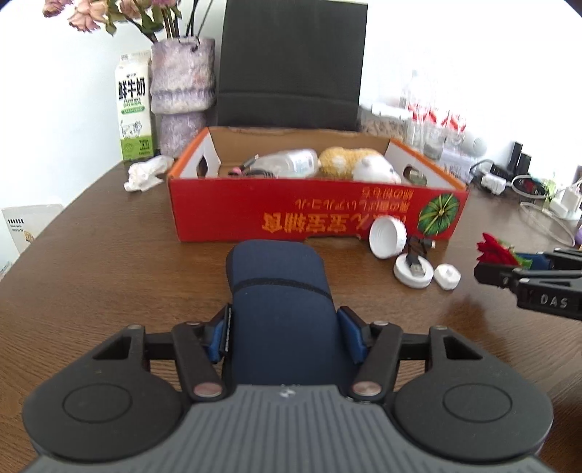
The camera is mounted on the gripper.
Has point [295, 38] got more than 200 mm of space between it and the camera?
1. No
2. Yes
2. Yes
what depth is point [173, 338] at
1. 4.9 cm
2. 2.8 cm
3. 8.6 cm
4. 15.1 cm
3. 8.6 cm
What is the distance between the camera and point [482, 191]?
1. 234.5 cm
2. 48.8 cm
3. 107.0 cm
2. 48.8 cm
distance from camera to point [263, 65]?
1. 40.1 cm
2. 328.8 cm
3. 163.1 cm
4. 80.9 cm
1. 40.1 cm
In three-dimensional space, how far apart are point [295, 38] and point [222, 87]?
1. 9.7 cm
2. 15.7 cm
2. 15.7 cm
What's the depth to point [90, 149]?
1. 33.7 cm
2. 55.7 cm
2. 55.7 cm
